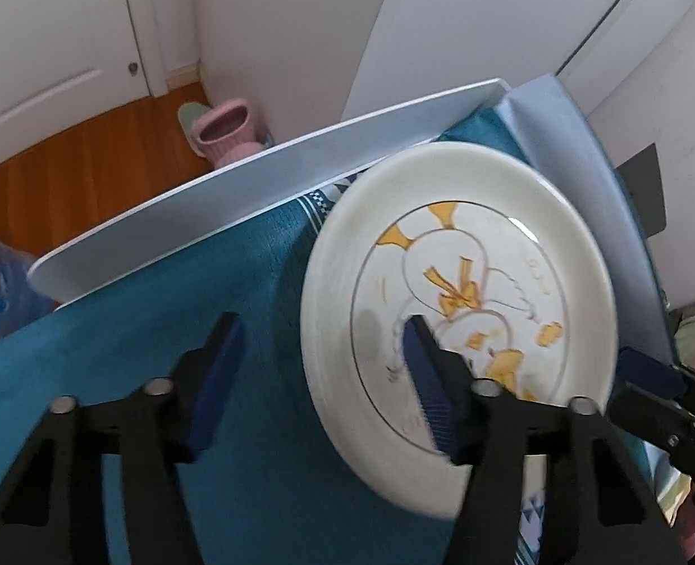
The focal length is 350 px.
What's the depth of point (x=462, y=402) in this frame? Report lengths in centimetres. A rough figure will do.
8 centimetres

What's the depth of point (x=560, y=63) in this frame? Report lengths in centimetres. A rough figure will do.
41 centimetres

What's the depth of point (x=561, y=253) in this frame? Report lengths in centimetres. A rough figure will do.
17 centimetres

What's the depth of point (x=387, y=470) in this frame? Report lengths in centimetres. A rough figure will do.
12 centimetres

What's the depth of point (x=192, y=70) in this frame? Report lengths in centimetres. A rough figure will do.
88 centimetres

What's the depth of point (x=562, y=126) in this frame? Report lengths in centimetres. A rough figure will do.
17 centimetres

